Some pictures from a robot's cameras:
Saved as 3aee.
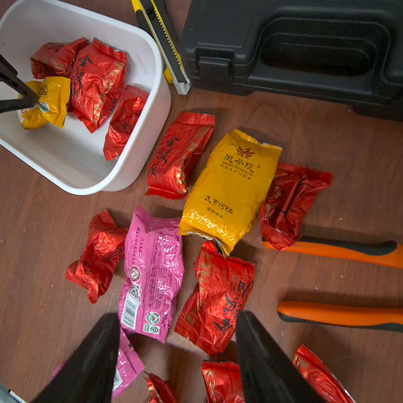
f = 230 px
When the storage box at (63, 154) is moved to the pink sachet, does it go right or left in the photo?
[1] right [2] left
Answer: [1] right
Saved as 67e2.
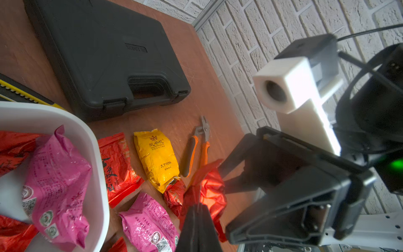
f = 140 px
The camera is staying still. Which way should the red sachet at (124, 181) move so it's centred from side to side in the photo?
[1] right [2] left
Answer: [1] right
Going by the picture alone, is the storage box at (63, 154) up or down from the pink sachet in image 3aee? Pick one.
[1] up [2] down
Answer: [1] up
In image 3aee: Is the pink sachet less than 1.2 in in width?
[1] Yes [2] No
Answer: [2] No
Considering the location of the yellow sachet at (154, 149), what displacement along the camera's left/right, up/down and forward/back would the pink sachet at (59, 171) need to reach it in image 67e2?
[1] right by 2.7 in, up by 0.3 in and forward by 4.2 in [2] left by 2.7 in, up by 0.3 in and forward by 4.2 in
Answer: [1] right by 2.7 in, up by 0.3 in and forward by 4.2 in
